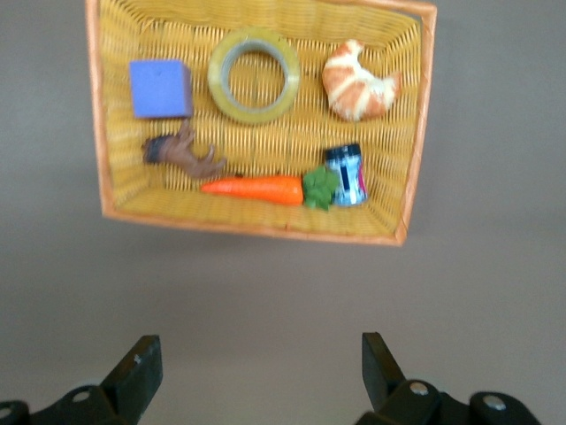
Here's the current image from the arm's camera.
### I'd like the distance from the camera to point (x=462, y=359). I need it in millimeters.
556 millimeters.

### please estimate depth for point (x=308, y=131)
I need it in millimeters.
474 millimeters.

### Straight-line distance, point (x=308, y=131) to point (x=553, y=150) in millimeters?
348 millimeters.

### Please tell me whether point (x=470, y=287) or point (x=242, y=14) is farther from the camera.
Point (x=470, y=287).

### So how far away from us is point (x=132, y=238) in this picture in millimeters?
504 millimeters.

